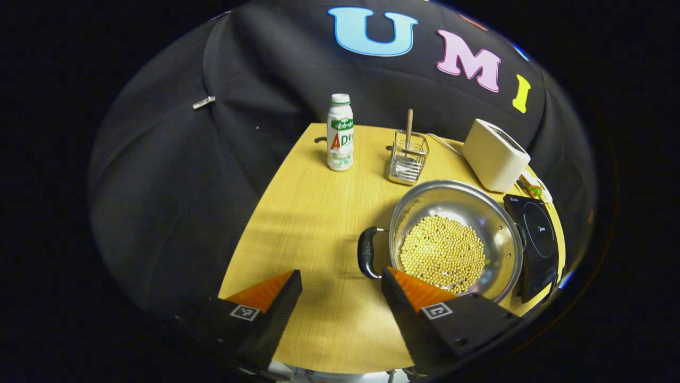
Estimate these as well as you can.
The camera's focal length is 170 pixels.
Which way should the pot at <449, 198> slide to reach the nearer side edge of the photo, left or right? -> right
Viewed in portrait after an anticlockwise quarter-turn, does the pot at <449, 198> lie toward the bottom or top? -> top
